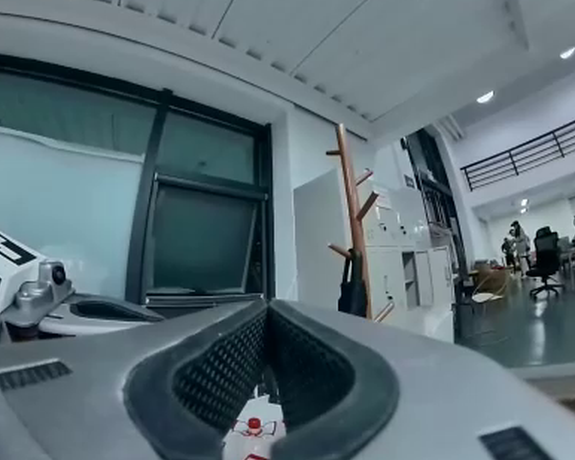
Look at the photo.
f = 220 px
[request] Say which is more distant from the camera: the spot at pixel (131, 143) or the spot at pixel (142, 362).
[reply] The spot at pixel (131, 143)
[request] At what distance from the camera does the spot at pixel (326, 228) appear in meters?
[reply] 1.30 m
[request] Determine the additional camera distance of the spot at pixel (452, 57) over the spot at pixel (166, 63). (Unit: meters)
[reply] 0.29 m
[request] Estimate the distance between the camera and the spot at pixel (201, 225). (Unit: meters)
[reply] 1.59 m
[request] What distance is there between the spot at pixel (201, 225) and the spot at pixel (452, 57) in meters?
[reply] 2.63 m
